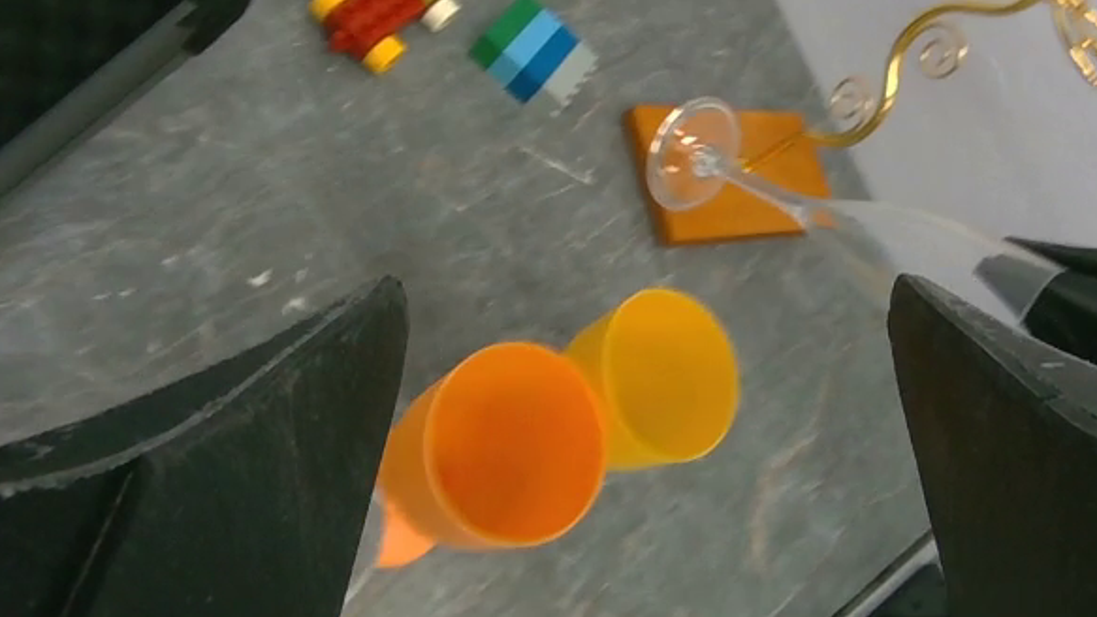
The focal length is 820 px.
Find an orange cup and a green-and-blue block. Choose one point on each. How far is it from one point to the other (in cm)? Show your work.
Orange cup: at (495, 446), depth ≈ 40.5 cm
Green-and-blue block: at (535, 46), depth ≈ 61.7 cm
Gap across the image ≈ 23.9 cm
Depth gap = 61.7 - 40.5 = 21.2 cm
Distance = √(gap across the image² + depth gap²) = √(23.9² + 21.2²) = 31.9 cm
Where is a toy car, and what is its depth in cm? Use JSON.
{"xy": [384, 4], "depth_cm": 55.6}
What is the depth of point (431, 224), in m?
0.540
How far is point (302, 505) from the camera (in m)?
0.103
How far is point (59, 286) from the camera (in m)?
0.403
